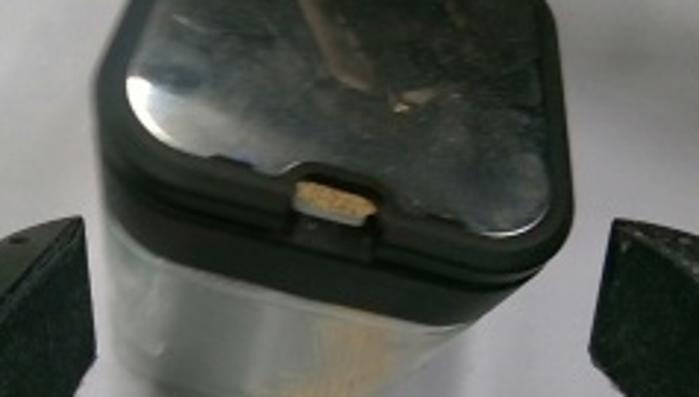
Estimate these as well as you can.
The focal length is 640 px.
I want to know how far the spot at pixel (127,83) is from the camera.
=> 9.3 centimeters
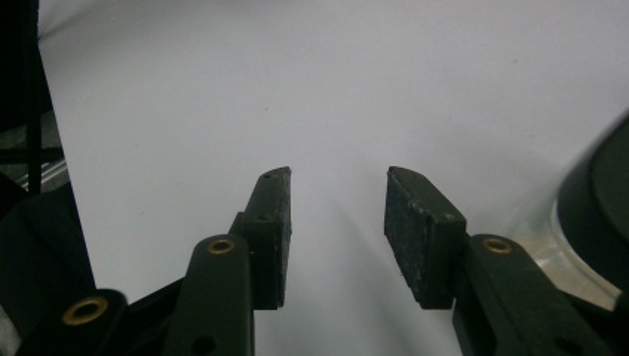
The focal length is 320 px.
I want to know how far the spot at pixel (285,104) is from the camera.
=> 19.6 centimeters
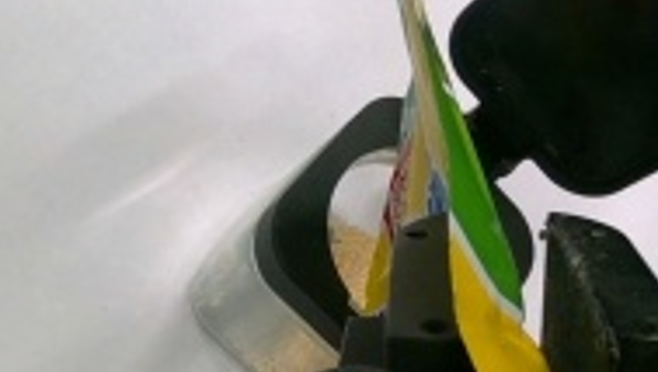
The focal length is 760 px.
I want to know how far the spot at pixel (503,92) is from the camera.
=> 23.3 centimeters
